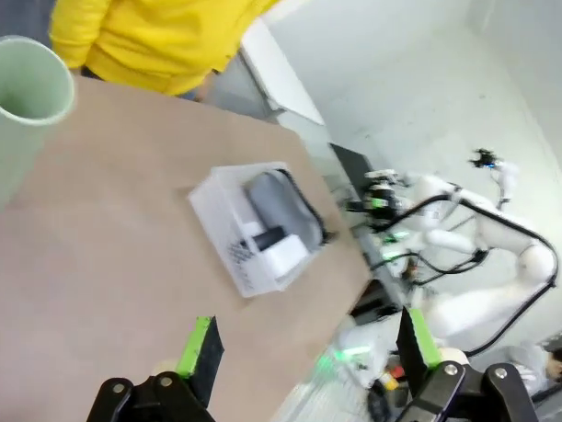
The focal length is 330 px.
Do you think pixel (194, 203) or pixel (518, 56) is closer to the camera?
pixel (194, 203)
For this image, determine the depth of pixel (450, 108). I need it in cm. Digits only.
304.5
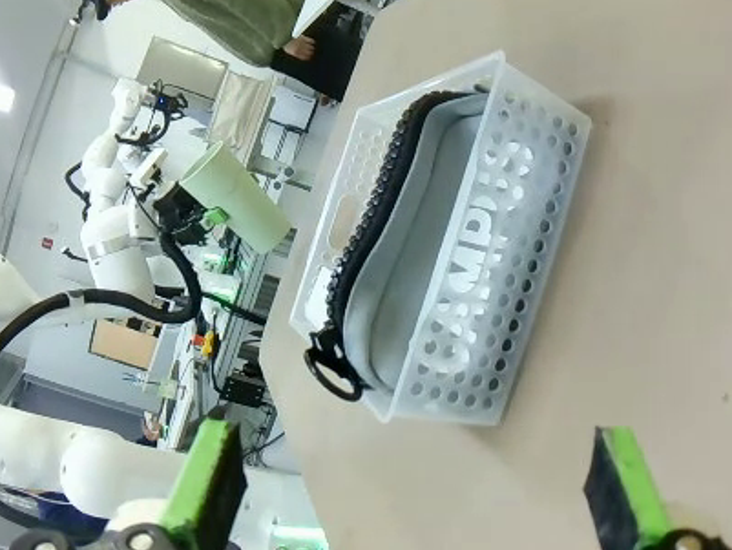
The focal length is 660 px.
Do you think pixel (502, 35) or pixel (481, 485) is closer to the camera?
pixel (481, 485)
For this image, determine the depth of pixel (634, 406). I need it in cm. Digits only.
27.9
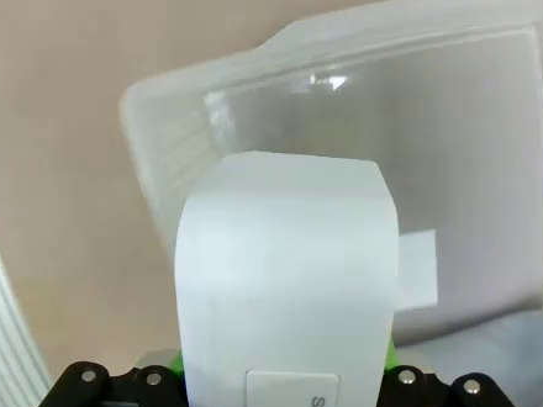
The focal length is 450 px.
Do you think pixel (35, 186) or pixel (326, 312) is closer to the camera?
pixel (326, 312)
For this image, determine the depth of pixel (248, 395). I need it in cm. Digits only.
9.0
